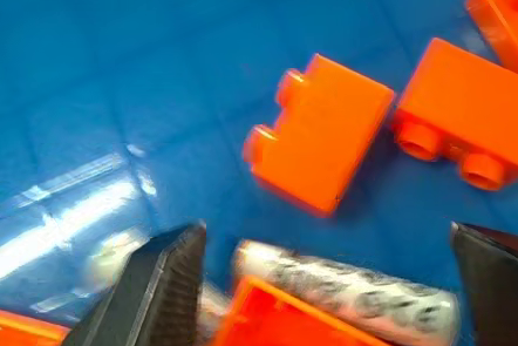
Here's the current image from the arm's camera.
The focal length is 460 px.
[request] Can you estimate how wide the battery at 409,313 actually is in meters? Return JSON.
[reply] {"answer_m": 0.013}
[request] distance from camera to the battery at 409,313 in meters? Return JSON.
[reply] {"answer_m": 0.106}
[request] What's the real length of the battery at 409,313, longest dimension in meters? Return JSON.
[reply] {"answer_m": 0.055}
